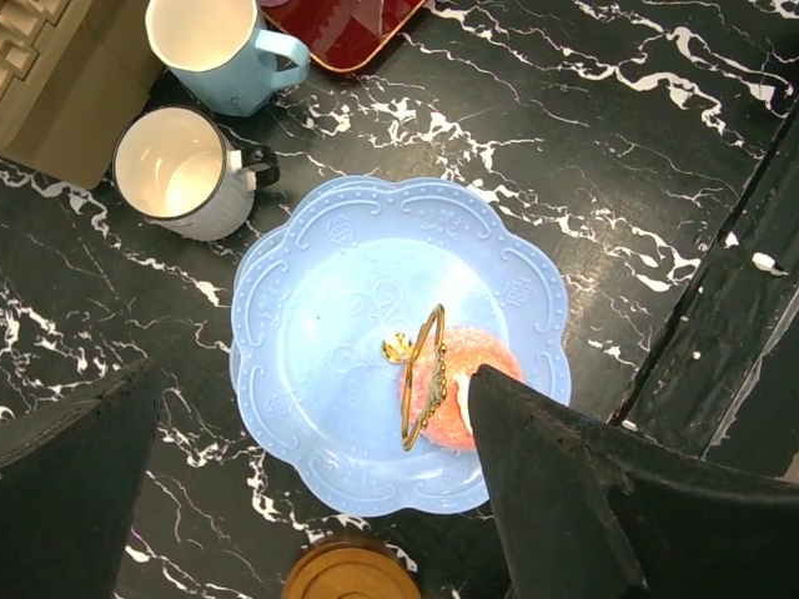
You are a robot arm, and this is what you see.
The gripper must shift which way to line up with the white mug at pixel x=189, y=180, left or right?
left

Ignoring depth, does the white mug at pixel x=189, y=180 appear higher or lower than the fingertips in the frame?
higher

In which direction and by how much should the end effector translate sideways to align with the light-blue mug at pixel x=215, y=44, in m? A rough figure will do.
left: 0.07

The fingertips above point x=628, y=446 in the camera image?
yes

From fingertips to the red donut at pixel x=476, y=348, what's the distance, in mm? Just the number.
108

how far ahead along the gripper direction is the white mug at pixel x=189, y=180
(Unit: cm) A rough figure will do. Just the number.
24

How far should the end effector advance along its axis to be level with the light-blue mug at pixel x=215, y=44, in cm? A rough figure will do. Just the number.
30

